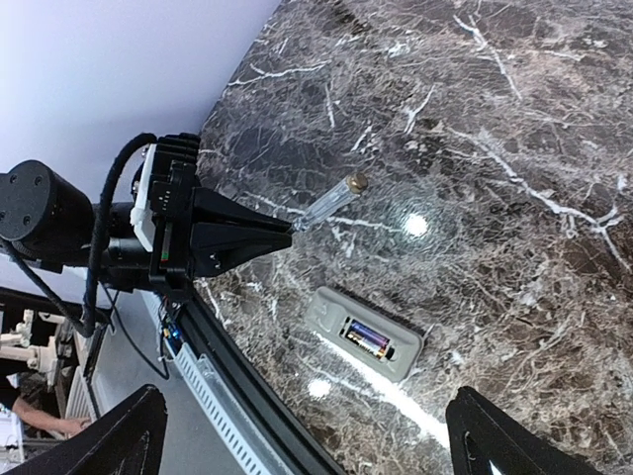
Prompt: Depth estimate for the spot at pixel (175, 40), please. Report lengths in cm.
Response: 59.1 centimeters

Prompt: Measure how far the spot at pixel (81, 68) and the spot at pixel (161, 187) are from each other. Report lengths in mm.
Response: 577 millimeters

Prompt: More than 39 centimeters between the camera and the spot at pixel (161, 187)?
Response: No

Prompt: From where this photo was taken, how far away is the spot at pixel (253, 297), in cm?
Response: 44.7 centimeters

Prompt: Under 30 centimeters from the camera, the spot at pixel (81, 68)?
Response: No

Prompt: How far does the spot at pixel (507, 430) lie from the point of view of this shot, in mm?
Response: 64 millimeters

